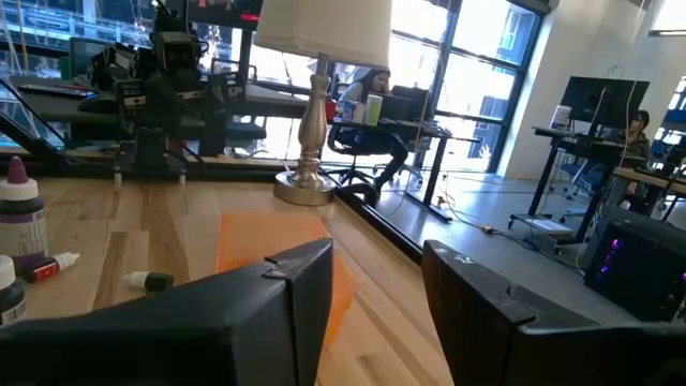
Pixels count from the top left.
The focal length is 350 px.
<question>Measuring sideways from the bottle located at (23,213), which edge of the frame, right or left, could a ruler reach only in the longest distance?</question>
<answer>right</answer>
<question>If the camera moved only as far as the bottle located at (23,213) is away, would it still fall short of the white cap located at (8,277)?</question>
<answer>no</answer>
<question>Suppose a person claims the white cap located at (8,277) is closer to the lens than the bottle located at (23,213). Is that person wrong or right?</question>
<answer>right</answer>
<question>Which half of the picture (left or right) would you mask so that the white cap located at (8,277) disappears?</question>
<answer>left</answer>
